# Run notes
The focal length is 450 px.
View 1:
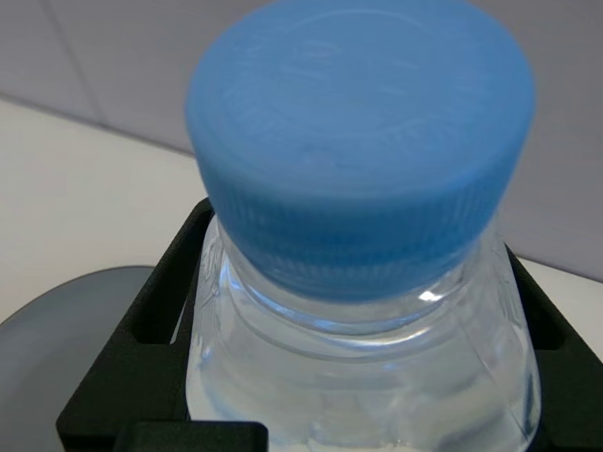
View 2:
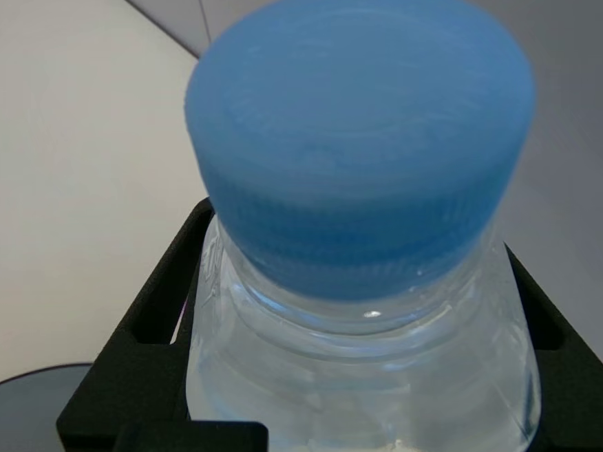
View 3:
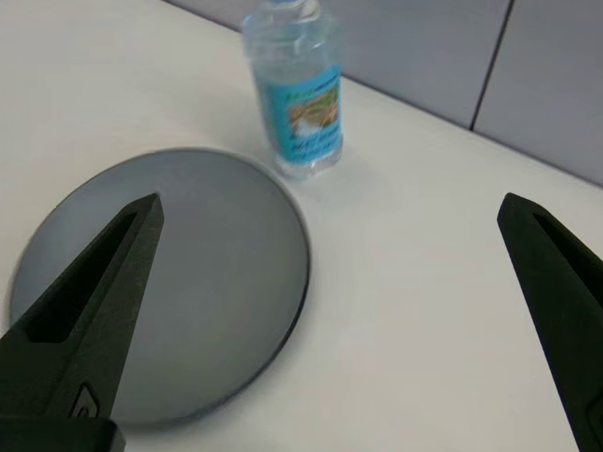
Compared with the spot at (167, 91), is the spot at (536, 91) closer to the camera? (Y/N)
Y.

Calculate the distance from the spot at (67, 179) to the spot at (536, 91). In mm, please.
405 mm.

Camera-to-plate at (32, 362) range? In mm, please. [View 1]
327 mm.

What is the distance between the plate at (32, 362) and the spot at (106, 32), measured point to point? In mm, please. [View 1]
302 mm.

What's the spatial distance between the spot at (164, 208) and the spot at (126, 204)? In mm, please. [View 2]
31 mm.

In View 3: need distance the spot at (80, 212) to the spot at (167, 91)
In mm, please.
175 mm.

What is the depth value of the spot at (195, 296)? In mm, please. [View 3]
322 mm.

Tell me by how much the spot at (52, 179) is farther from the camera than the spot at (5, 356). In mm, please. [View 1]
190 mm.

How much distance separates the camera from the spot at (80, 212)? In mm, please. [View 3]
366 mm.

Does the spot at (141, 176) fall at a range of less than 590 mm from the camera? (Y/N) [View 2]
Y.

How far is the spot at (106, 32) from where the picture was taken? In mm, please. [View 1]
417 mm.

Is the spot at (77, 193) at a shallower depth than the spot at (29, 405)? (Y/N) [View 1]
N.

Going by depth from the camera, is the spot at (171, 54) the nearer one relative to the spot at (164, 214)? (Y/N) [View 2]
N.

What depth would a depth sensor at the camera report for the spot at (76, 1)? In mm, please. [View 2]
553 mm.

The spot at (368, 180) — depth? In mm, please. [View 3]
381 mm.

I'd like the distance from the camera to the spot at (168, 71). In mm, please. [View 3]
491 mm.

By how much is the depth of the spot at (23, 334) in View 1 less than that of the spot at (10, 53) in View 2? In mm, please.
141 mm.

